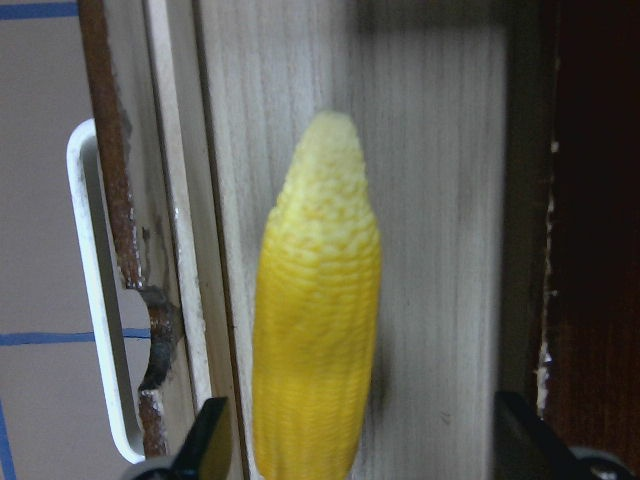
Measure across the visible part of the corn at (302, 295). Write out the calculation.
True size ≈ 3.8 cm
Edges: (256, 292), (377, 301)
Apparent size = √((377 − 256)² + (301 − 292)²) = 121 px
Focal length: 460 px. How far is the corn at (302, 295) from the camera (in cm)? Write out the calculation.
Depth = focal length × true size ÷ apparent size = 460 × 3.8 ÷ 121 = 14.4 cm
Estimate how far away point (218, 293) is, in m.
0.169
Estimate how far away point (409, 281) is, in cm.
17.9
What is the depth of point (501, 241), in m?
0.169
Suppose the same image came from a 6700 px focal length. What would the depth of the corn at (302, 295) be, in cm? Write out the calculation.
Depth = focal length × true size ÷ apparent size = 6700 × 3.8 ÷ 121 = 210.4 cm
